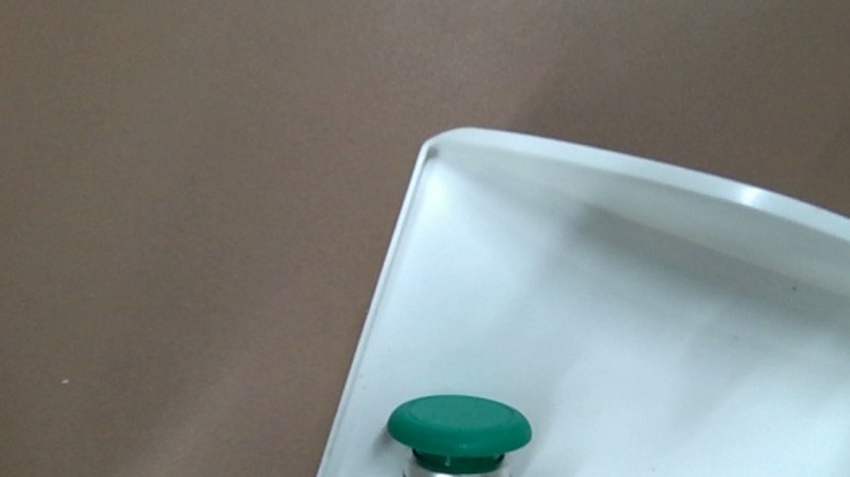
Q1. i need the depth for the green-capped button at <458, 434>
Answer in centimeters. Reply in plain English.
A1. The distance between the lens and the green-capped button at <458, 434> is 18.4 cm.

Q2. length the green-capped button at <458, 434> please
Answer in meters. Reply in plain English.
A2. The maximum extent of the green-capped button at <458, 434> is roughly 0.043 m.

